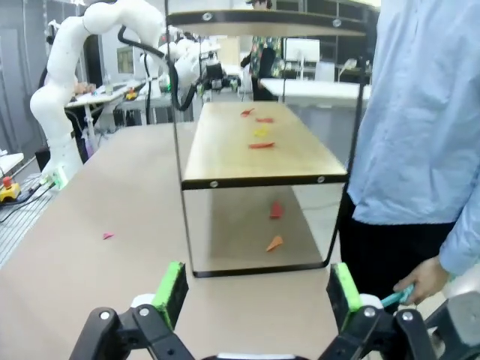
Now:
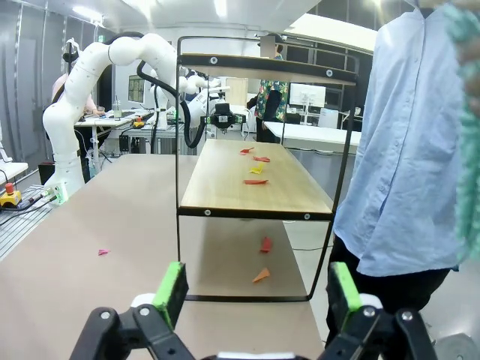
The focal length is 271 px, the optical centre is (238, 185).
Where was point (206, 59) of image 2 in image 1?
[199, 16]
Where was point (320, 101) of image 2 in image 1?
[315, 55]
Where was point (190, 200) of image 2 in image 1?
[193, 172]
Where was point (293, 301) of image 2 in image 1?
[309, 268]
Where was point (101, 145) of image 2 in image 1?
[96, 123]
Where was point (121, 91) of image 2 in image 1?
[111, 64]
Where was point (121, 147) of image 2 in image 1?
[116, 122]
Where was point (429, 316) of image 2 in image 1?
hidden
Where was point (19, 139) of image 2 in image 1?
[12, 130]
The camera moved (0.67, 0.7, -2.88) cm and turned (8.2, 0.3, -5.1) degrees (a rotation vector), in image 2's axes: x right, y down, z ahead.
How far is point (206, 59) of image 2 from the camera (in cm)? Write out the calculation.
Same point in image 1: (199, 16)
Lens distortion: too large to triangulate
Estimated depth ≈ 26.7 cm
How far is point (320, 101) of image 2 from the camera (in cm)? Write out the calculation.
Same point in image 1: (315, 55)
Lens distortion: too large to triangulate
Estimated depth ≈ 385.4 cm
